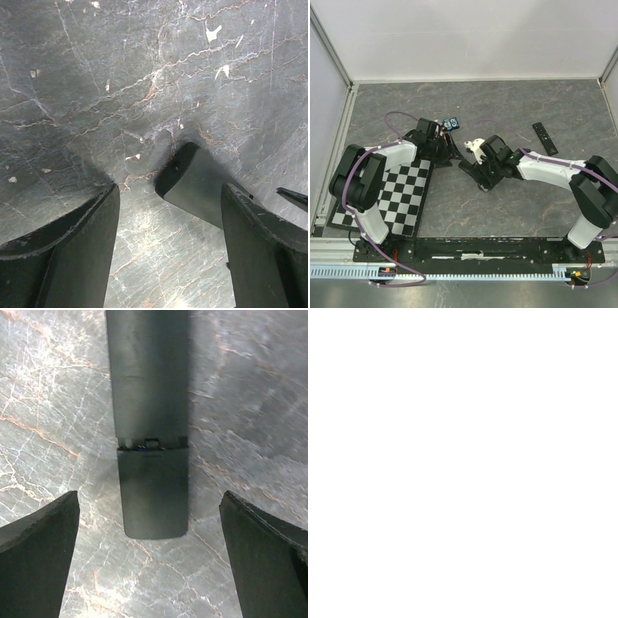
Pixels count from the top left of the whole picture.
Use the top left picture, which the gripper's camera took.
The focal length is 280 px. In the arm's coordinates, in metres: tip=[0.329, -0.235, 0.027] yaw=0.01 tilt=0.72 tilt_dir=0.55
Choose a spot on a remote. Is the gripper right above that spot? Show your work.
Remote: pixel (194, 186)
Where the gripper would land: (150, 173)
Gap right in the picture ≈ 0.024 m
Gap up in the picture ≈ -0.013 m
Picture right, in the arm's axes = (cos(yaw), sin(yaw)) = (cos(0.01), sin(0.01)) = (1.000, 0.010)
Picture up, in the arm's axes = (-sin(yaw), cos(yaw)) = (-0.010, 1.000)
Move = gap right × picture right + gap up × picture up = 0.024 × (1.000, 0.010) + (-0.013) × (-0.010, 1.000) = (0.024, -0.013) m
New position = tip + move = (0.329, -0.235) + (0.024, -0.013) = (0.353, -0.248) m
Length of the move = √(0.024² + (-0.013)²) = 0.027 m
Lined up (within 0.02 m)? 0.027 ≥ 0.02, so no
